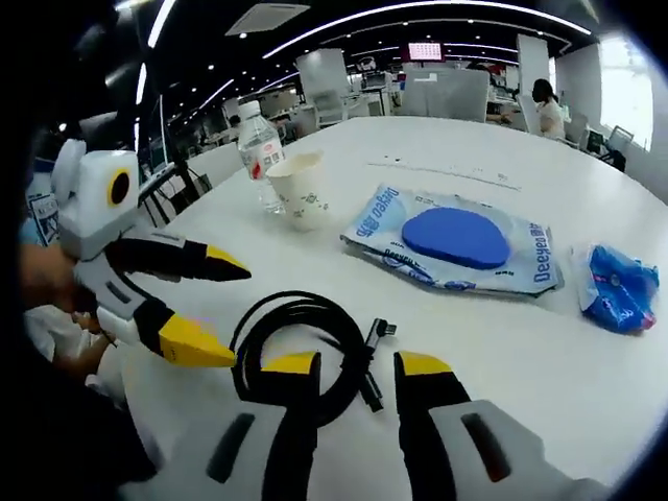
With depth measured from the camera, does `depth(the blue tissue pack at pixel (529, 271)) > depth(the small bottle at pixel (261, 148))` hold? no
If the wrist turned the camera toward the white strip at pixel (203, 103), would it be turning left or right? left
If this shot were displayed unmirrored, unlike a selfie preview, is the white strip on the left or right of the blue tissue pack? left
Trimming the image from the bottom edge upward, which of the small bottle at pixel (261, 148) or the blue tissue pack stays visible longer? the small bottle
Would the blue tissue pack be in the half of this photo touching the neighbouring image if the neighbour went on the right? yes
